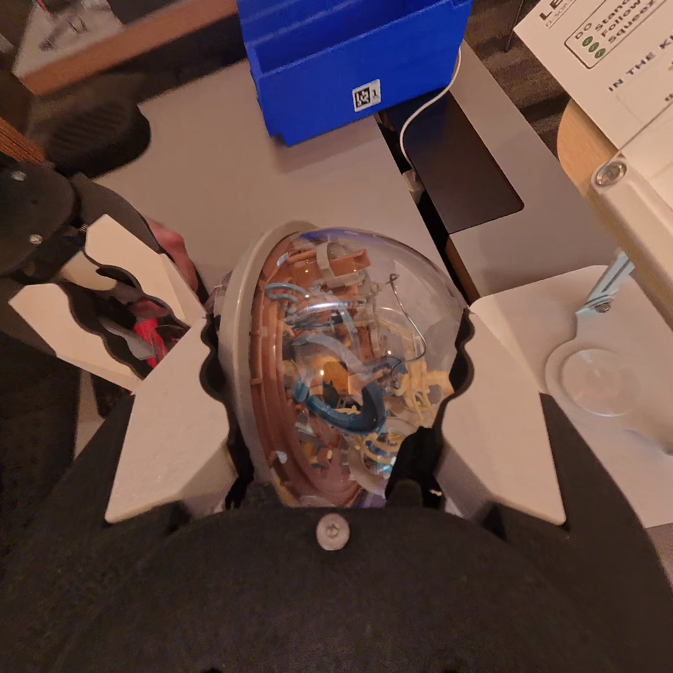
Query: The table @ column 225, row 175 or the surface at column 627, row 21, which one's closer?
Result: Of the surface at column 627, row 21 and the table @ column 225, row 175, nearest the camera position is the surface at column 627, row 21.
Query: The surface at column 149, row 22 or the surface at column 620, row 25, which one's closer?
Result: Of the surface at column 620, row 25 and the surface at column 149, row 22, nearest the camera position is the surface at column 620, row 25.
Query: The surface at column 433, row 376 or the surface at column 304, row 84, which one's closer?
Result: Of the surface at column 304, row 84 and the surface at column 433, row 376, nearest the camera position is the surface at column 433, row 376.
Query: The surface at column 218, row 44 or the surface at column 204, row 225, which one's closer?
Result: Of the surface at column 204, row 225 and the surface at column 218, row 44, nearest the camera position is the surface at column 204, row 225.
